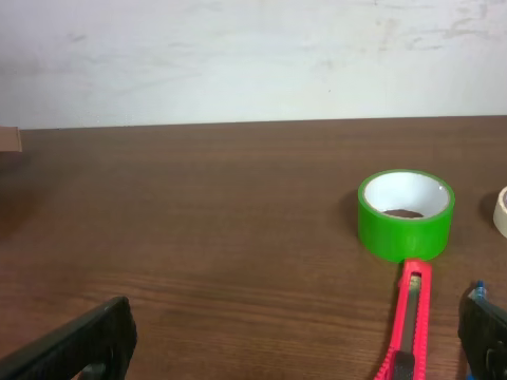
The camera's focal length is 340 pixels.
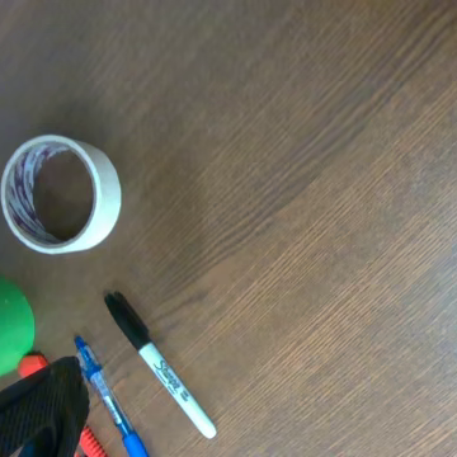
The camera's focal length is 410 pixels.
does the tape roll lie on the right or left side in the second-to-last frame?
right
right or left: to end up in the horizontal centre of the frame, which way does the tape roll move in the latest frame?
right
